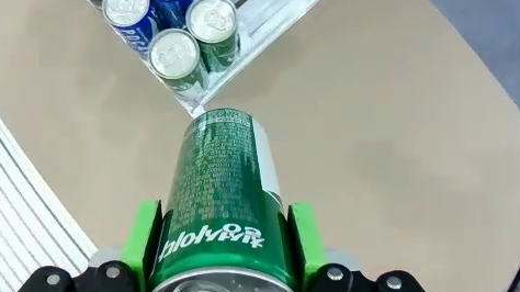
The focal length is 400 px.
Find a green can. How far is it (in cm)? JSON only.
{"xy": [212, 15], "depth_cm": 39.2}
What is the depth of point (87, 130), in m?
0.53
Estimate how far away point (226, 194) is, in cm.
12.8
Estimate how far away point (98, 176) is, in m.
0.52
